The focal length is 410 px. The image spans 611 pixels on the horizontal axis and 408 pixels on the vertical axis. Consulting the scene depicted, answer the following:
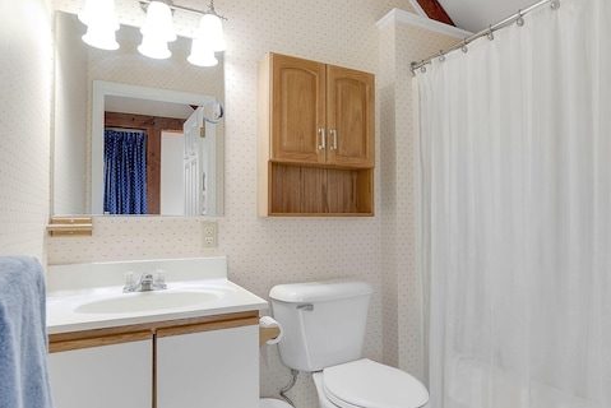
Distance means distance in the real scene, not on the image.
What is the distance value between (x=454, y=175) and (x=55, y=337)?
1662mm

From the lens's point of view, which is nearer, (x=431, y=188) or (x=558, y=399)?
(x=558, y=399)

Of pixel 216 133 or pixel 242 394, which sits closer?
pixel 242 394

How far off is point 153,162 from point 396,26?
56.9 inches

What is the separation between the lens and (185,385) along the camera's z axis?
1.27 m

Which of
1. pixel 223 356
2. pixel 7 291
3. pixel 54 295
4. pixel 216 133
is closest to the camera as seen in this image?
pixel 7 291

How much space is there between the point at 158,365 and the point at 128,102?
1129 millimetres

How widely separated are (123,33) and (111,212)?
2.48 ft

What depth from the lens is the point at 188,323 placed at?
1289 millimetres

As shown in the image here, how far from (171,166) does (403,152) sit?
119cm

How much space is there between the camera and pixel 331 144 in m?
2.01

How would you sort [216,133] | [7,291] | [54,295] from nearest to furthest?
[7,291]
[54,295]
[216,133]

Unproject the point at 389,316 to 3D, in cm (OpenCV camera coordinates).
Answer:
(48, 63, 220)

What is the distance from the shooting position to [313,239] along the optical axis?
2132 millimetres

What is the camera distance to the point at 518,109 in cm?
161

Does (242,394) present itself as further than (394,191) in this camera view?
No

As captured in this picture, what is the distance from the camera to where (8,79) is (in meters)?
1.00

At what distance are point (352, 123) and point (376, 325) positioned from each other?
1.13m

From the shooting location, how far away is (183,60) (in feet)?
6.33

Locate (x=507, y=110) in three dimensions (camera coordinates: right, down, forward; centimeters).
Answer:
(86, -40, 167)

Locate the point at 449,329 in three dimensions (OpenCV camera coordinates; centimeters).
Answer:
(71, 61, 188)

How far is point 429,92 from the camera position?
83.2 inches

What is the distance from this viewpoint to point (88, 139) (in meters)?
1.79
